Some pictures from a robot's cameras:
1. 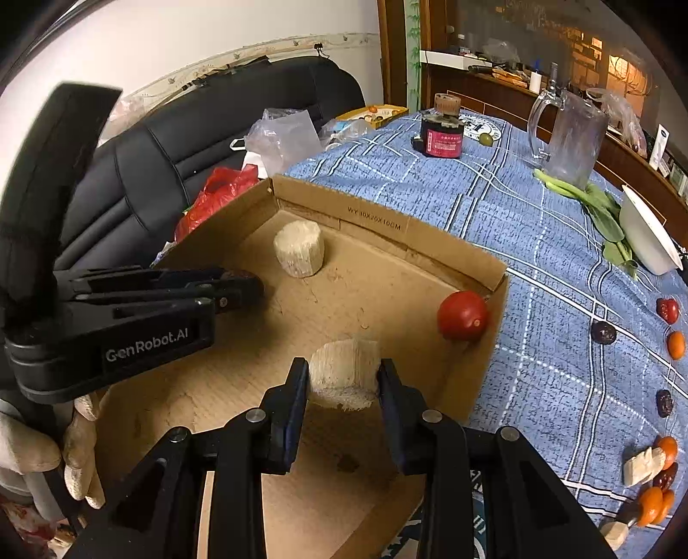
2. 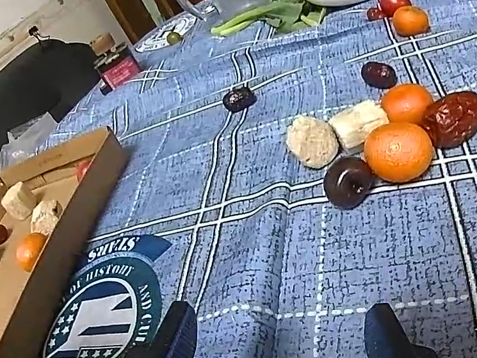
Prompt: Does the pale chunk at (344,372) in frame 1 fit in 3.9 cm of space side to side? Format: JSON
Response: {"answer": true}

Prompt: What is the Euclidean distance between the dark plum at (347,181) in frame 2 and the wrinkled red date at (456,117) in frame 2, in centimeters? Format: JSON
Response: {"answer_cm": 7.4}

